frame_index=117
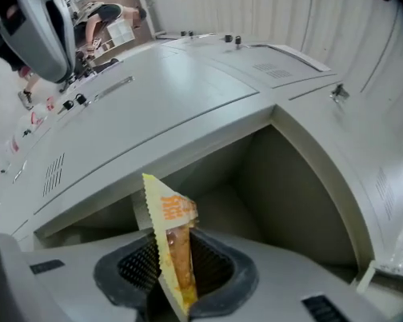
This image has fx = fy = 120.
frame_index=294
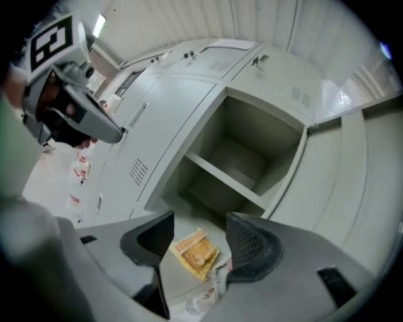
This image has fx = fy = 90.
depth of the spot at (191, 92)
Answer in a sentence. The camera is separated from the spot at (191, 92) by 25.2 cm.
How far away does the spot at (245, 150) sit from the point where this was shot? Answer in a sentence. The camera is separated from the spot at (245, 150) by 56.6 cm.
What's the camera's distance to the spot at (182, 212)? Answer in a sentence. Along the camera's viewing axis, the spot at (182, 212) is 34.6 cm out.
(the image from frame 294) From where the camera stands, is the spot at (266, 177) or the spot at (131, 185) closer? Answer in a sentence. Checking the spot at (266, 177) against the spot at (131, 185), the one with less depth is the spot at (131, 185).
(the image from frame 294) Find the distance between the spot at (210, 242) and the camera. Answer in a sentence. Seen from the camera, the spot at (210, 242) lies at a depth of 22.6 cm.
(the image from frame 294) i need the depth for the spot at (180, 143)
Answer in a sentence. Looking through the camera, the spot at (180, 143) is about 22.9 cm away.
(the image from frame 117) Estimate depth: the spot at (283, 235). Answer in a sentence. From where the picture was taken, the spot at (283, 235) is about 27.5 cm away.
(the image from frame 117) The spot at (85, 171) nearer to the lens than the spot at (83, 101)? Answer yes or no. yes
